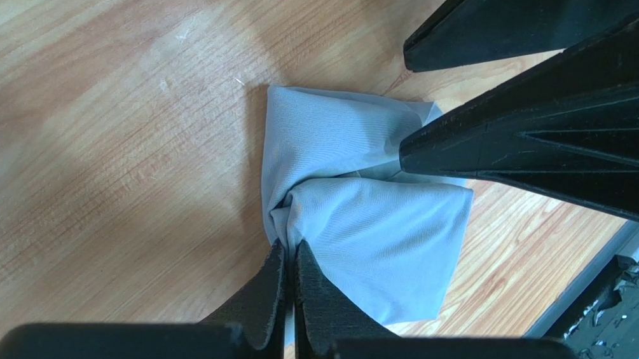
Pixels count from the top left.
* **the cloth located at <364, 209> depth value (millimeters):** 149
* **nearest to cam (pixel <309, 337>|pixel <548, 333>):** pixel <309, 337>
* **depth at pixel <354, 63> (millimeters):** 154
